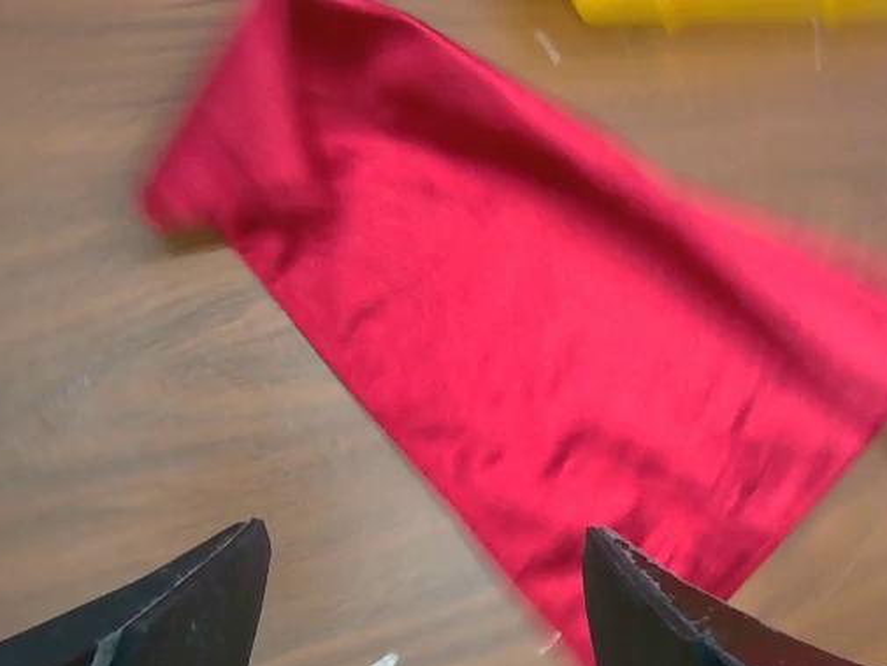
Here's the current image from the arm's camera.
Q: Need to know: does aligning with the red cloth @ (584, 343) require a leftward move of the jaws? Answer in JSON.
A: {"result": false}
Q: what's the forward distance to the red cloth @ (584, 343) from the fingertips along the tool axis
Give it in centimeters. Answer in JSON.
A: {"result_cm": 19.0}
